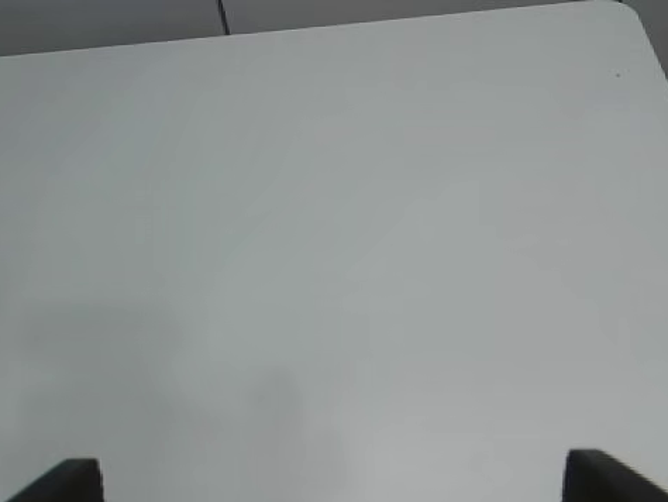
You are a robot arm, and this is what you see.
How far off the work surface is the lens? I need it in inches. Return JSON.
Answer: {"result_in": 13.8}
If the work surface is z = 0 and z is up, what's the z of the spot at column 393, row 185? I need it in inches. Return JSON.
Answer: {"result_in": 0.0}
